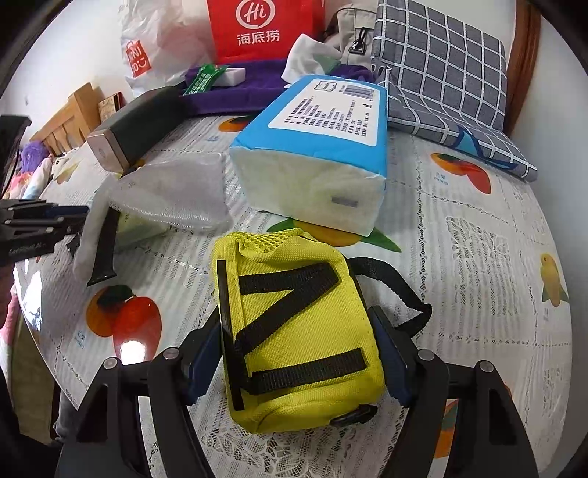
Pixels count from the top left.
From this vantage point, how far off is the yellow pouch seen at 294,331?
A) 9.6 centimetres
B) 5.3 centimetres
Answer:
A)
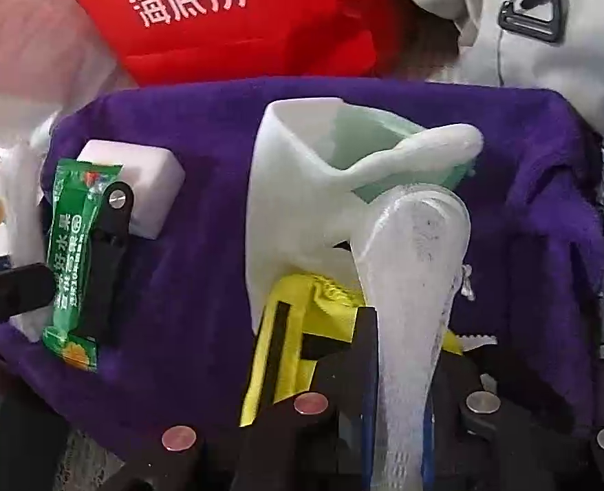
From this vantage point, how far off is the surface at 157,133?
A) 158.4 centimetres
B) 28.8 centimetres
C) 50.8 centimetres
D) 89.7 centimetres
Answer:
B)
